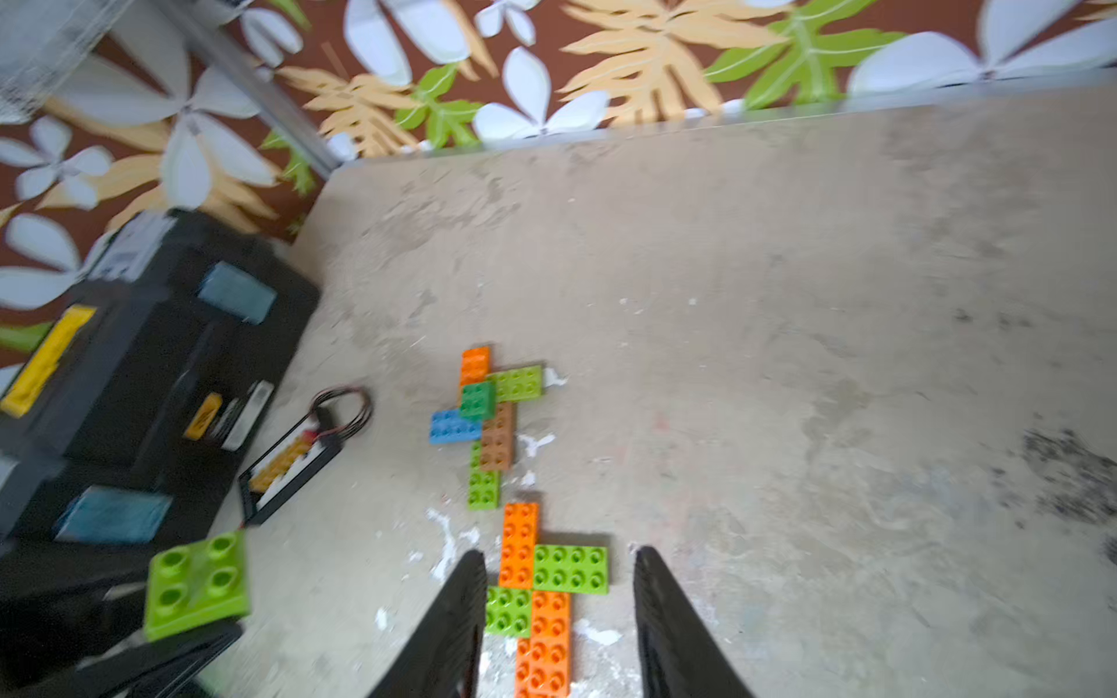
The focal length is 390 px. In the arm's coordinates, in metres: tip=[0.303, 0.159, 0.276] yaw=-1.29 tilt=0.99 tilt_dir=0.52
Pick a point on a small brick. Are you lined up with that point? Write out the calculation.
Small brick: at (572, 568)
Going straight down, the gripper lands at: (671, 570)
Offset right in the picture ≈ -0.078 m
Offset up in the picture ≈ 0.001 m
Picture right, in the arm's axes = (cos(yaw), sin(yaw)) = (cos(-1.29), sin(-1.29)) = (0.277, -0.961)
Picture up, in the arm's axes = (-sin(yaw), cos(yaw)) = (0.961, 0.277)
Move = offset right * picture right + offset up * picture up = -0.078 * (0.277, -0.961) + 0.001 * (0.961, 0.277) = (-0.021, 0.075) m
Target = tip + move = (0.303, 0.159) + (-0.021, 0.075) = (0.282, 0.234) m
Distance to move = sqrt((-0.021)^2 + 0.075^2) = 0.078 m
Lined up (within 0.02 m)? 0.078 >= 0.02, so no
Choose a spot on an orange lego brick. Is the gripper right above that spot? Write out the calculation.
Orange lego brick: at (521, 515)
Going straight down, the gripper lands at: (671, 570)
Offset right in the picture ≈ -0.125 m
Offset up in the picture ≈ 0.040 m
Picture right, in the arm's axes = (cos(yaw), sin(yaw)) = (cos(-1.29), sin(-1.29)) = (0.277, -0.961)
Picture up, in the arm's axes = (-sin(yaw), cos(yaw)) = (0.961, 0.277)
Move = offset right * picture right + offset up * picture up = -0.125 * (0.277, -0.961) + 0.040 * (0.961, 0.277) = (0.004, 0.131) m
Target = tip + move = (0.303, 0.159) + (0.004, 0.131) = (0.307, 0.290) m
Distance to move = sqrt(0.004^2 + 0.131^2) = 0.131 m
Lined up (within 0.02 m)? 0.131 >= 0.02, so no
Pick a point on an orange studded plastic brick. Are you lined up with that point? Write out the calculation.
Orange studded plastic brick: at (548, 655)
Going straight down, the gripper lands at: (671, 570)
Offset right in the picture ≈ -0.098 m
Offset up in the picture ≈ -0.056 m
Picture right, in the arm's axes = (cos(yaw), sin(yaw)) = (cos(-1.29), sin(-1.29)) = (0.277, -0.961)
Picture up, in the arm's axes = (-sin(yaw), cos(yaw)) = (0.961, 0.277)
Move = offset right * picture right + offset up * picture up = -0.098 * (0.277, -0.961) + (-0.056) * (0.961, 0.277) = (-0.081, 0.079) m
Target = tip + move = (0.303, 0.159) + (-0.081, 0.079) = (0.222, 0.238) m
Distance to move = sqrt((-0.081)^2 + 0.079^2) = 0.113 m
Lined up (within 0.02 m)? 0.113 >= 0.02, so no
